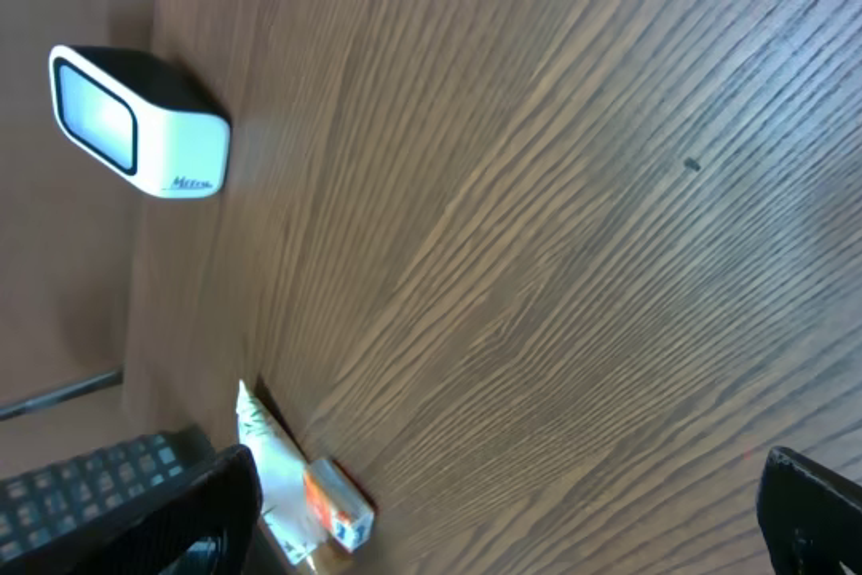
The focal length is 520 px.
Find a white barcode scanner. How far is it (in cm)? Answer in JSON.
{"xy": [133, 112], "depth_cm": 40.1}
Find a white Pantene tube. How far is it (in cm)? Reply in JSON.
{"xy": [292, 524], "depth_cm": 48.2}
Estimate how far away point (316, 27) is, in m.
0.337
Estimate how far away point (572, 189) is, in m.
0.250
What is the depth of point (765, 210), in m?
0.198
